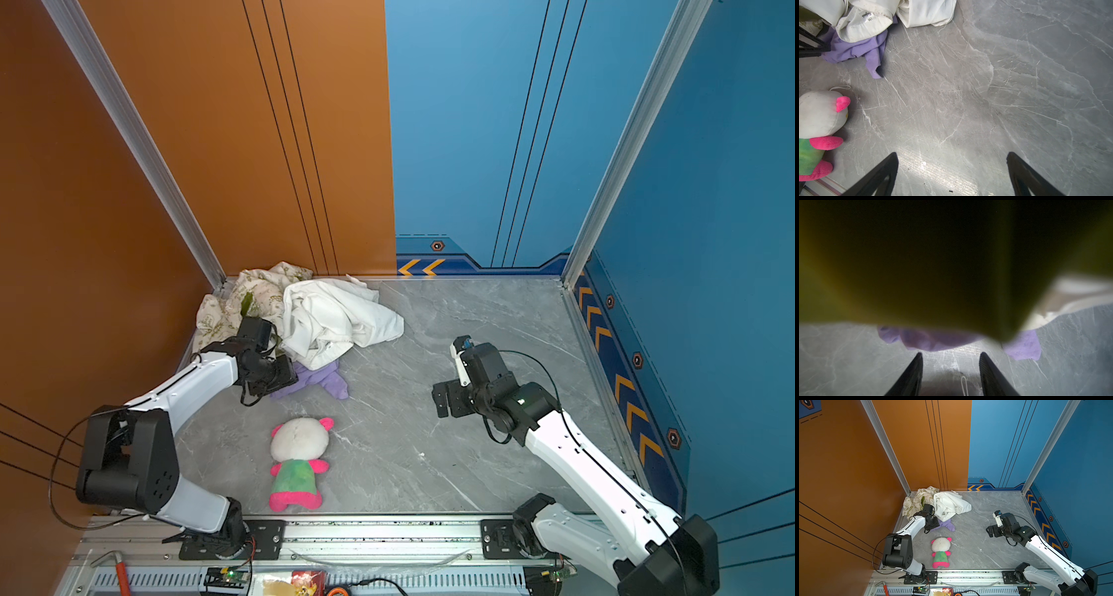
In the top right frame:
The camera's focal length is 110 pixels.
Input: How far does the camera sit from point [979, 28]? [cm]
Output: 30 cm
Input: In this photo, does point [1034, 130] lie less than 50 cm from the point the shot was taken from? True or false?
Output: True
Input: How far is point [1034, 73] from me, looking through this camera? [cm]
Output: 25 cm
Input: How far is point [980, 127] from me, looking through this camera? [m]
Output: 0.25 m
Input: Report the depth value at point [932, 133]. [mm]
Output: 263 mm
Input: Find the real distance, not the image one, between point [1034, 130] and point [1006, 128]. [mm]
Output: 54 mm
